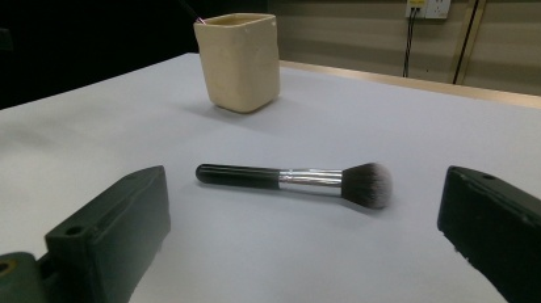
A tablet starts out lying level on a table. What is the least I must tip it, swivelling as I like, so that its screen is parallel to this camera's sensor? 57°.
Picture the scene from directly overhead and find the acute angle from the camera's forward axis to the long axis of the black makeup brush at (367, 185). 69°.
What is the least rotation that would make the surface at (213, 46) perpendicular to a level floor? 3°.
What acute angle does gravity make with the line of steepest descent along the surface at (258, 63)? 0°.
